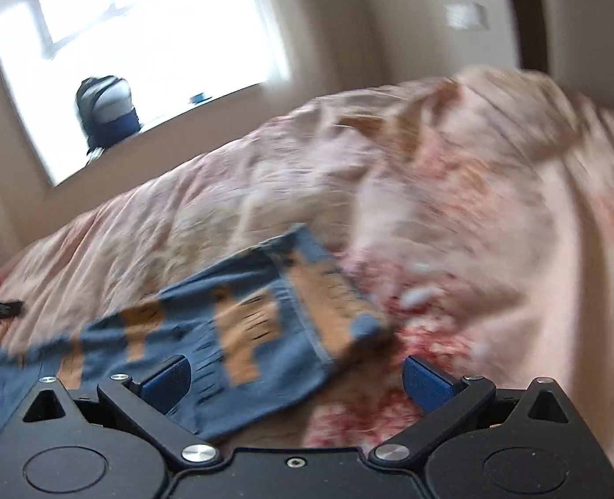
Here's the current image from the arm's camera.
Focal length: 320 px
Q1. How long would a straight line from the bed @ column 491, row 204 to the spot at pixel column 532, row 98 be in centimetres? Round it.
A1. 31

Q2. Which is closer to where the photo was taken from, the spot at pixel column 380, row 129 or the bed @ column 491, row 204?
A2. bed @ column 491, row 204

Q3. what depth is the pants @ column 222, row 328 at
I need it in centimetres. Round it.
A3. 21

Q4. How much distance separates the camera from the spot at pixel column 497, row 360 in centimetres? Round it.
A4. 14

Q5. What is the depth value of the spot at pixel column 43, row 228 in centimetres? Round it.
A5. 147

